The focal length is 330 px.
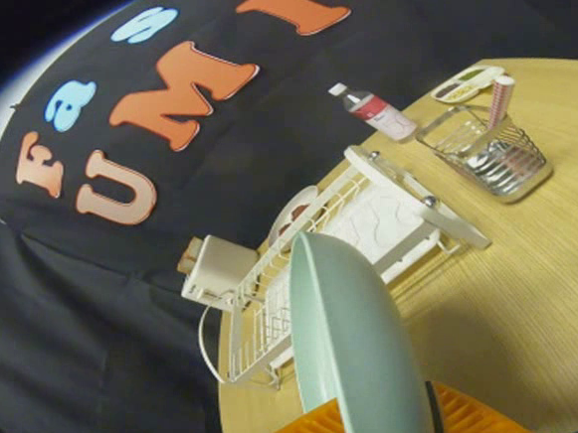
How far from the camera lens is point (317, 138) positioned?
0.867 meters

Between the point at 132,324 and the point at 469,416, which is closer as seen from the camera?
the point at 469,416

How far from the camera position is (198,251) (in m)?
0.788

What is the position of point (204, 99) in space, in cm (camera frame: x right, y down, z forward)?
(-24.2, -35.5, 79.6)

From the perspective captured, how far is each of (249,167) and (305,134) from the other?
0.189m

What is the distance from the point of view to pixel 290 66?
746mm

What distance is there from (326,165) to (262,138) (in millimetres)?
203

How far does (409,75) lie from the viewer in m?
0.728

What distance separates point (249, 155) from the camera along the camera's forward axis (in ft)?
2.960

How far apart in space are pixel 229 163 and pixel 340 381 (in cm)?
89.0

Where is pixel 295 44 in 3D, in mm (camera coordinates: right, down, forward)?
(-23, -496, 711)

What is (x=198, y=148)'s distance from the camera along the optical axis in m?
0.886

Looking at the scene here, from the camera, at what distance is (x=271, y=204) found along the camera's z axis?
0.996 m

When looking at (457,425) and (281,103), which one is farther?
(281,103)

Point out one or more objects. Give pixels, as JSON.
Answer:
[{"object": "black cloth wall", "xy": [72, 351]}]

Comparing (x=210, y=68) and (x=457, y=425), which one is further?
(x=210, y=68)

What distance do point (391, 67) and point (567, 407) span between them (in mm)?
843

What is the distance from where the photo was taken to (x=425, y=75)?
72.1 cm
